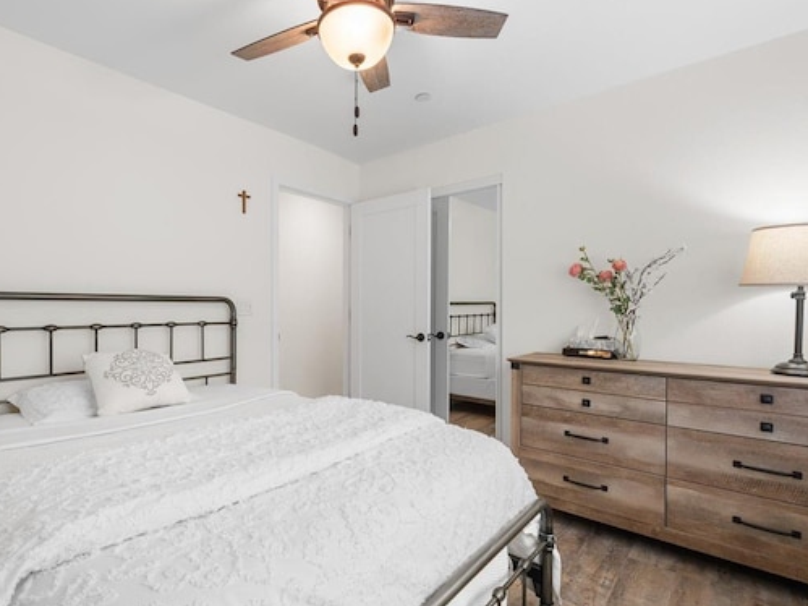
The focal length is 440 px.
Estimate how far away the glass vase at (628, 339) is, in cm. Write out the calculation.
Edges: (626, 313), (627, 360)
Real size ≈ 28.7 cm
Size in pixels = sqrt((627 - 626)^2 + (360 - 313)^2) = 47 px
Depth = focal length * real size / size in pixels = 440 * 28.7 / 47 = 268.7 cm
